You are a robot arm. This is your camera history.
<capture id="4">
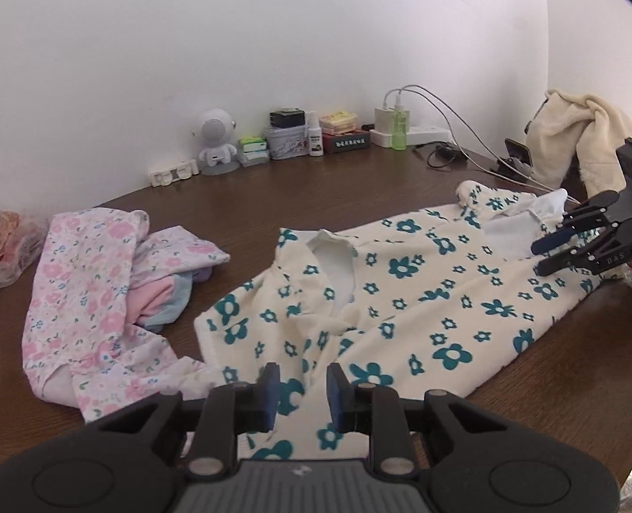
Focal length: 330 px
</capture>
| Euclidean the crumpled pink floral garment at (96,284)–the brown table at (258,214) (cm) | 24.1 |
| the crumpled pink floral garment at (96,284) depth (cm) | 26.0 |
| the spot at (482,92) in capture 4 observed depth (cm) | 86.5 |
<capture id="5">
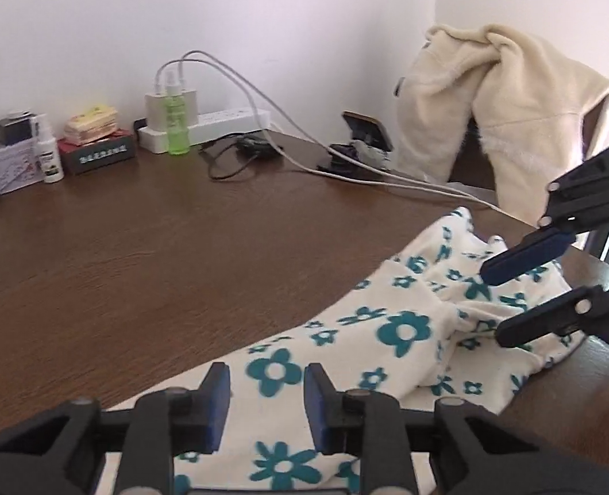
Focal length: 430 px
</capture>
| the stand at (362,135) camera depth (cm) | 57.3 |
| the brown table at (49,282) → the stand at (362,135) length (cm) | 43.3 |
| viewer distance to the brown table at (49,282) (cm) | 31.1 |
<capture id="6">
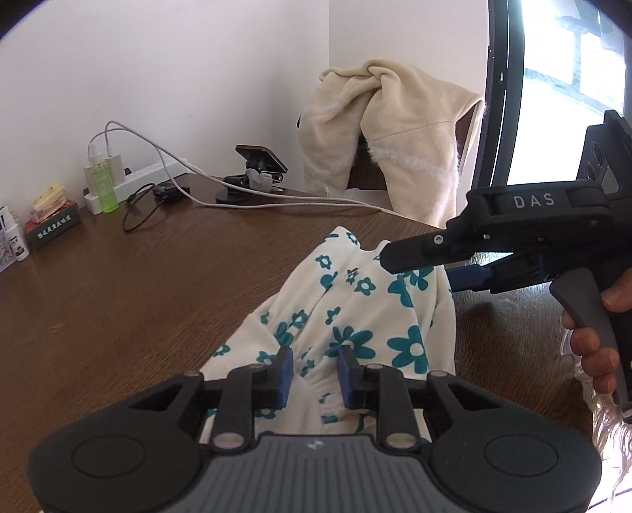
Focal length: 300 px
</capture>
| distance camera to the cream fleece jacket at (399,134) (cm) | 55.7 |
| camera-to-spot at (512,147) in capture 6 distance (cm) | 78.3 |
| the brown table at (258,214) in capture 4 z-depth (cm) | 44.5 |
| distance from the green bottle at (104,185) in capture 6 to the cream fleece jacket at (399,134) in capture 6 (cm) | 58.5 |
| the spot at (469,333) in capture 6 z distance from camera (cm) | 19.7 |
